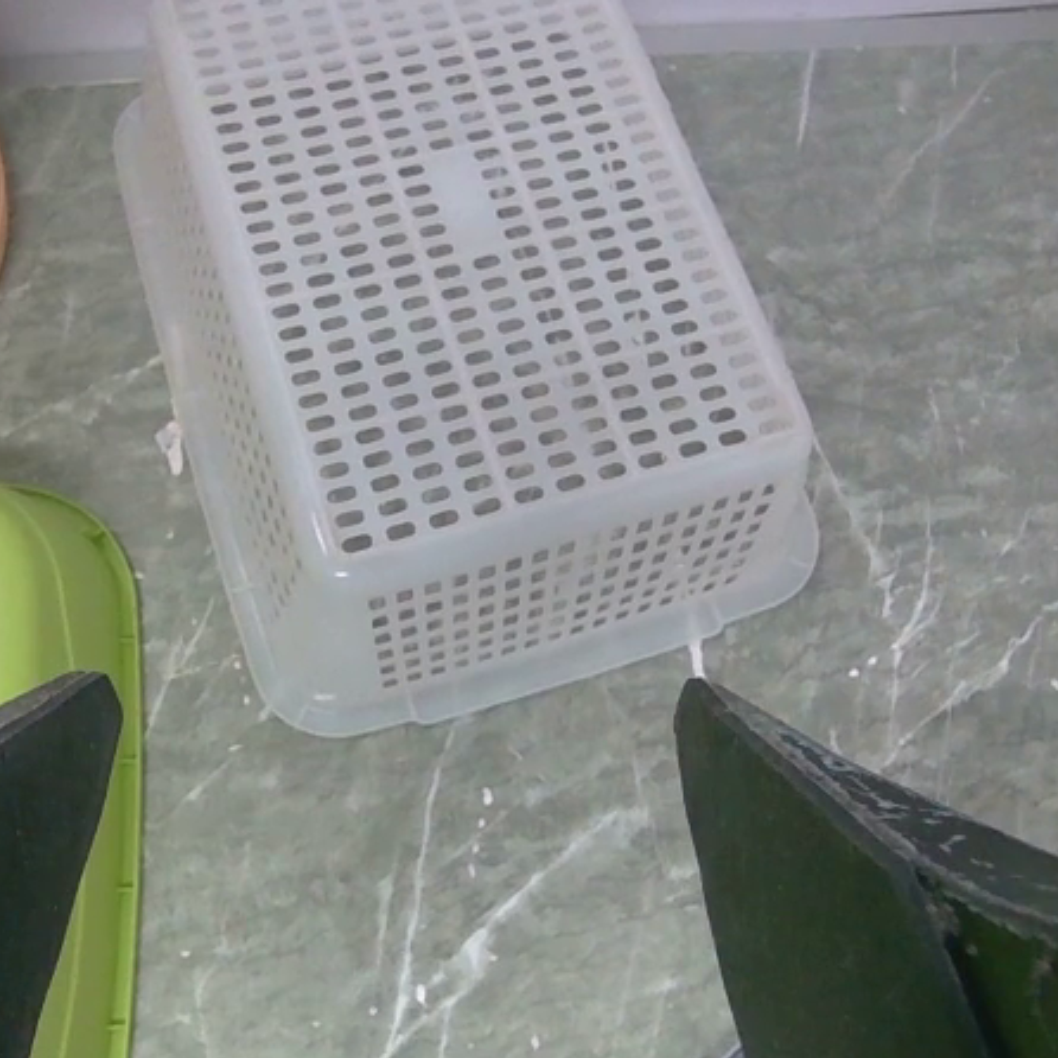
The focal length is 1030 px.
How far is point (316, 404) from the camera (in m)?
0.376
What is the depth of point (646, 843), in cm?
43.1
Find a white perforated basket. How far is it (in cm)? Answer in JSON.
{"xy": [477, 333], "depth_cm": 38.3}
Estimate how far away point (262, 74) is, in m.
0.412
